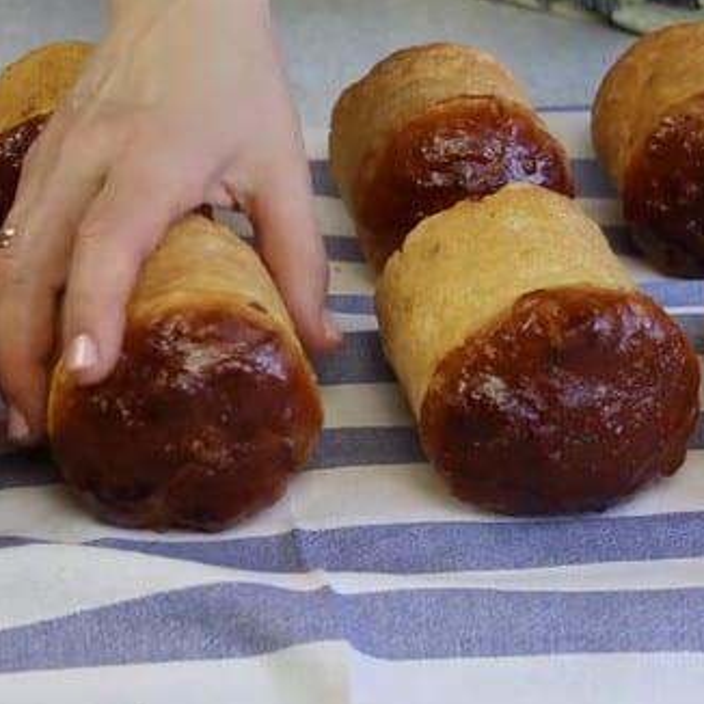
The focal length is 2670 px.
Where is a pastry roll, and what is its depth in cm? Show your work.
Position in the image: (536, 357)
Edges: (424, 223), (640, 486)
Span in the image = √((640 − 424)² + (486 − 223)²) = 340 px
True span ≈ 8.7 cm
Distance = focal length × true span ÷ span in the image = 2670 × 8.7 ÷ 340 = 68.3 cm
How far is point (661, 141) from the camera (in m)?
0.798
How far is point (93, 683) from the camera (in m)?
0.626
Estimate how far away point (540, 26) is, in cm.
98.6
